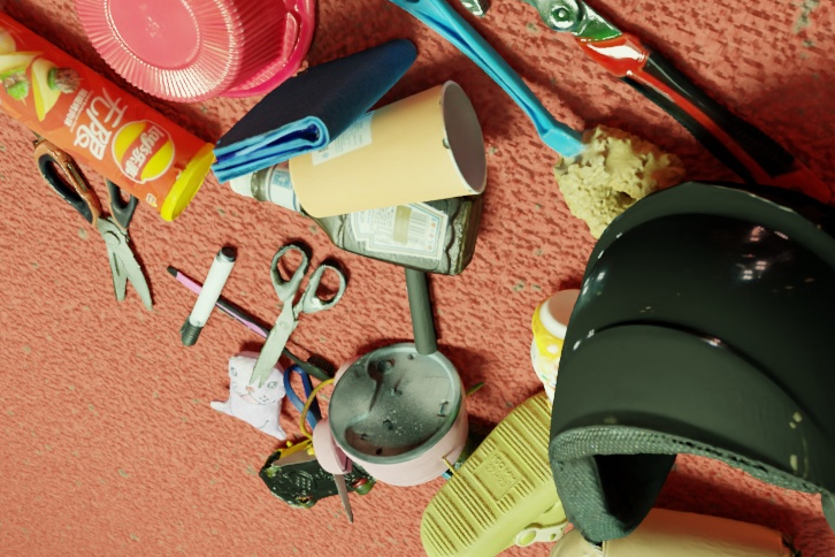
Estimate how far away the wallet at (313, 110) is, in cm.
70.5
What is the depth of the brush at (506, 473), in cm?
94.0
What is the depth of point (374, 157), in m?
0.690
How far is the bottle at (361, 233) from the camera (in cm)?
80.3
